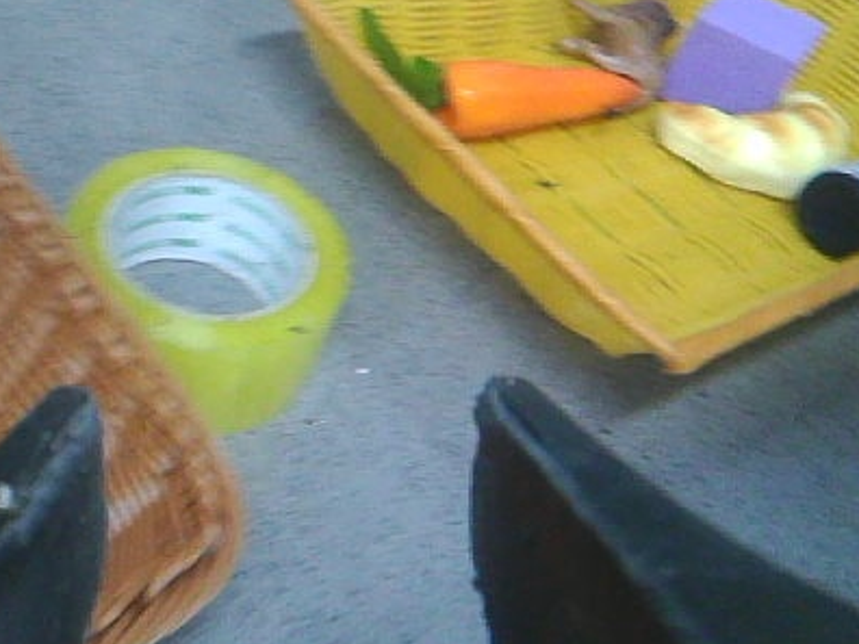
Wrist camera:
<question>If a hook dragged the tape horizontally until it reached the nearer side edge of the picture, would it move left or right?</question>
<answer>Left.</answer>
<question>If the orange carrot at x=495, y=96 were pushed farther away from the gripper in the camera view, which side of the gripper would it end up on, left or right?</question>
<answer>Right.</answer>
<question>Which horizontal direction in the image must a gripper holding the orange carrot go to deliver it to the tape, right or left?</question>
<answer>Left.</answer>
